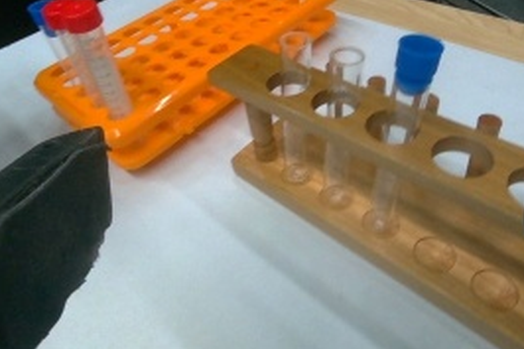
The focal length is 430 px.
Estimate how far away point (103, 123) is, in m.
0.275
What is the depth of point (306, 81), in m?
0.209
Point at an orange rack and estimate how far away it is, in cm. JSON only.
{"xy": [261, 2], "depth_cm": 37.9}
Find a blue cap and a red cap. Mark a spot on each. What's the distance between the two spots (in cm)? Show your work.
Blue cap: at (416, 56), depth: about 15.3 cm
Red cap: at (83, 18), depth: about 22.6 cm
Difference across the image: about 15.5 cm
Depth difference = 22.6 - 15.3 = 7.3 cm
Total distance = sqrt(difference across the image^2 + depth difference^2) = sqrt(15.5^2 + 7.3^2) = 17.1 cm
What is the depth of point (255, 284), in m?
0.229
